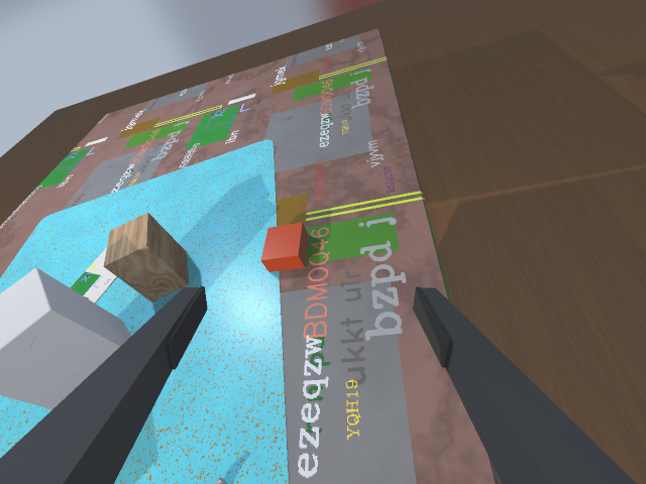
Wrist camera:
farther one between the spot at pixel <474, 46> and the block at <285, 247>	the spot at pixel <474, 46>
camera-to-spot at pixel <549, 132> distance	157 centimetres
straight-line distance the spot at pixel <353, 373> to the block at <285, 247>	11 centimetres
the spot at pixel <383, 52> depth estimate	50 centimetres
